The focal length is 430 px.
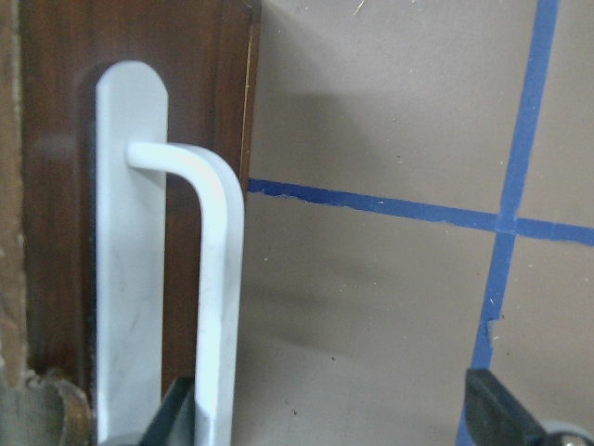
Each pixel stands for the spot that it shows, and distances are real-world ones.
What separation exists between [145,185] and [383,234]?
0.152 meters

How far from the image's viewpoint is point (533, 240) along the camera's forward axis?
231mm

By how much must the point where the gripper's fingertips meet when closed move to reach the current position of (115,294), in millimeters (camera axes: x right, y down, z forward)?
(-73, -35, -17)

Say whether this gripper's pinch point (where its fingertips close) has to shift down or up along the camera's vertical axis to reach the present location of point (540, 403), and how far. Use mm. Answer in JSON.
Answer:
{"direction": "down", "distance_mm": 43}

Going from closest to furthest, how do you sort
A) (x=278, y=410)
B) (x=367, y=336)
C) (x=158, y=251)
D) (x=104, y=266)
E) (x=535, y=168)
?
1. (x=104, y=266)
2. (x=158, y=251)
3. (x=535, y=168)
4. (x=367, y=336)
5. (x=278, y=410)

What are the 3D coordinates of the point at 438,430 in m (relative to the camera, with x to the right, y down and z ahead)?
(0.084, 0.130, 0.264)

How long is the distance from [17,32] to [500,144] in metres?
0.217

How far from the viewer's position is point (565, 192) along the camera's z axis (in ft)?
0.730

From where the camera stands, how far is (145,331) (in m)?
0.158

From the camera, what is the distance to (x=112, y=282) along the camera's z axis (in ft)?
0.465

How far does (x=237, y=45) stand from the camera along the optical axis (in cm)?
24.3

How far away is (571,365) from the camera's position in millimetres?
232

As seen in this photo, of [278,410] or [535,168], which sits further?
[278,410]

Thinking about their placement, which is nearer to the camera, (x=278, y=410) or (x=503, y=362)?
(x=503, y=362)

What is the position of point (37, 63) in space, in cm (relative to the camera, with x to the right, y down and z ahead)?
(-7.2, -4.3, 11.6)

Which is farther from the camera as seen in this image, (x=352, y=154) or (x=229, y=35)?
(x=352, y=154)

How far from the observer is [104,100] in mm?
135

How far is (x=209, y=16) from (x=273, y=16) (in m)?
0.072

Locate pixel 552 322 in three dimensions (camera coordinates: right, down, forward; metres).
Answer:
(0.136, 0.056, 0.233)

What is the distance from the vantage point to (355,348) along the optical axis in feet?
0.905

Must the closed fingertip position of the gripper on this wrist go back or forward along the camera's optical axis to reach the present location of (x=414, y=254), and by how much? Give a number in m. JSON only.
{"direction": "forward", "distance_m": 0.095}

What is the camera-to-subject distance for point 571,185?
221 millimetres

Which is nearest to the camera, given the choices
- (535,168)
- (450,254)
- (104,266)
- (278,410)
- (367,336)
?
(104,266)

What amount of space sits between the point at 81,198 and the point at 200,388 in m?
0.070

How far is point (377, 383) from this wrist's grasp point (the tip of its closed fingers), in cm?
12.8

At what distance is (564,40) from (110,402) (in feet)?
0.843

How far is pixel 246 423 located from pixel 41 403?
212mm
